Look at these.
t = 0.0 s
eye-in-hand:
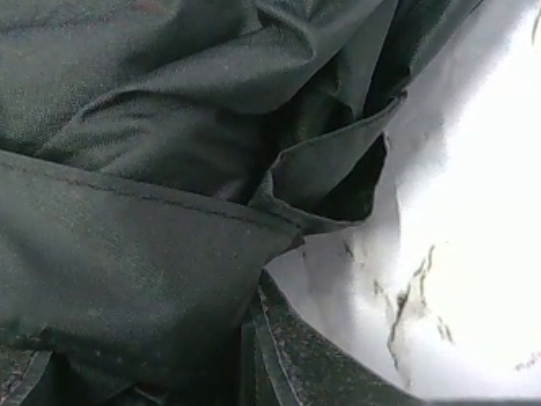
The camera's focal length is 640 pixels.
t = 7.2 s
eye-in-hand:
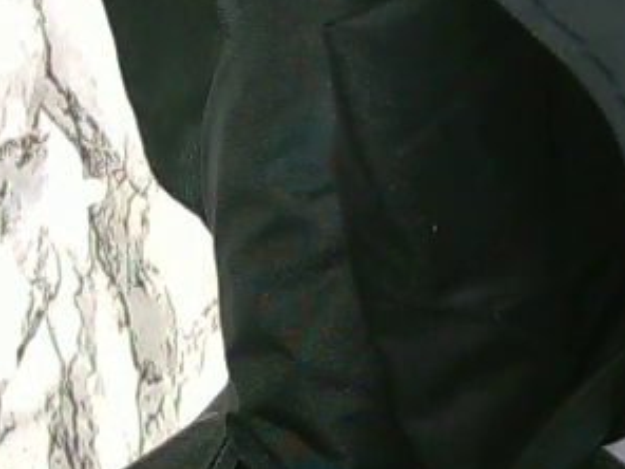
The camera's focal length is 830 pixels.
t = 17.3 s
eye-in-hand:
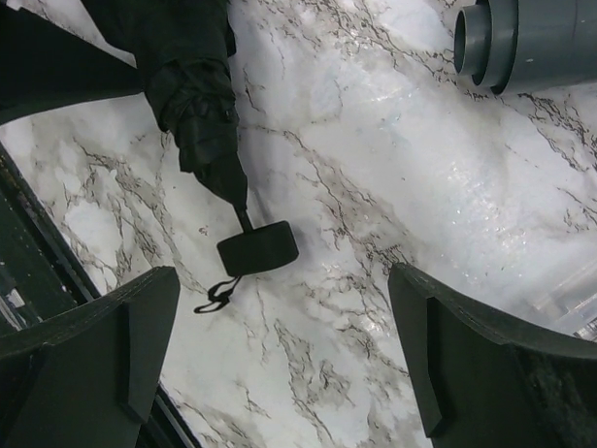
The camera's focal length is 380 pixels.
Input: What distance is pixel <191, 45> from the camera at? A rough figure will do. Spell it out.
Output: One hundred ninety-four millimetres.
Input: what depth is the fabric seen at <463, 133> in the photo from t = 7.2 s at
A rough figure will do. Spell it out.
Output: Seventy-eight millimetres.
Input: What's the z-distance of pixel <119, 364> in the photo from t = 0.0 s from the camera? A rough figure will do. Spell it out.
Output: One hundred one millimetres.
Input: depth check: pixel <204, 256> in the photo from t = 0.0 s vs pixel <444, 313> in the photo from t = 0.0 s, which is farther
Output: Pixel <444, 313> in the photo from t = 0.0 s.
